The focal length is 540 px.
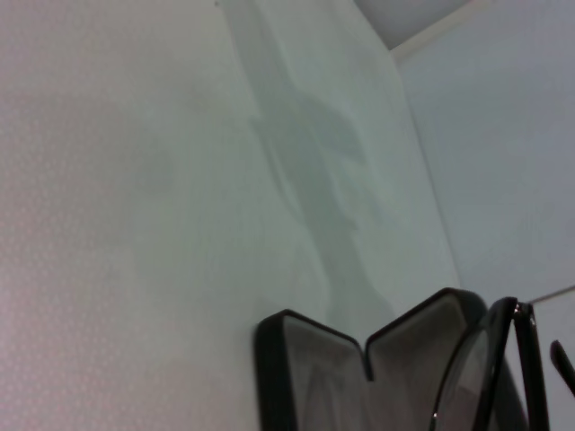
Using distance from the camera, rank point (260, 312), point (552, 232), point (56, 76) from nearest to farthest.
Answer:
point (56, 76), point (260, 312), point (552, 232)

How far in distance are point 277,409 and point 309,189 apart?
0.477 ft

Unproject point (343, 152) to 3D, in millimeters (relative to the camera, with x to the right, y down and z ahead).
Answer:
(35, -45, 381)

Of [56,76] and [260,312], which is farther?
[260,312]

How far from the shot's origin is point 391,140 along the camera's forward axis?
0.501 m

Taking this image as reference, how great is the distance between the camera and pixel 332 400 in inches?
8.30

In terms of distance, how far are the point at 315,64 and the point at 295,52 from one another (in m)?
0.032

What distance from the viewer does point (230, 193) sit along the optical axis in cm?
23.4

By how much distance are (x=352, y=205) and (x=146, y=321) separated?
0.692 feet

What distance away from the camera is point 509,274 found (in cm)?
46.5

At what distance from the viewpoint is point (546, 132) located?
49.0 cm

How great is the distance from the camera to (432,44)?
603 mm

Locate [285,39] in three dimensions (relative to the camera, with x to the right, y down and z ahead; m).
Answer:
(-0.006, -0.121, 0.372)

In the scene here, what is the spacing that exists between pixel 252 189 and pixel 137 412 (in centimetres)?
12.4

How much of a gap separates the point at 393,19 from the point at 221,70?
0.398 m

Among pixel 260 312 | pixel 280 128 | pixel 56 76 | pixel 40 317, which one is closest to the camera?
pixel 40 317

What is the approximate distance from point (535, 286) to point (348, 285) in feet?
0.740

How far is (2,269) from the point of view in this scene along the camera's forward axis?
0.132 metres

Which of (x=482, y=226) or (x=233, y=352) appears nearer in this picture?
(x=233, y=352)

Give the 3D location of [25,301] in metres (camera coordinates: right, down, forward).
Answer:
(-0.065, 0.021, 0.134)

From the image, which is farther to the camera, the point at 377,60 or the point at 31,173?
the point at 377,60

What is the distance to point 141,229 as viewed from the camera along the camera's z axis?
7.03 inches

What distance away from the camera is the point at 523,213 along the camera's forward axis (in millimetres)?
475
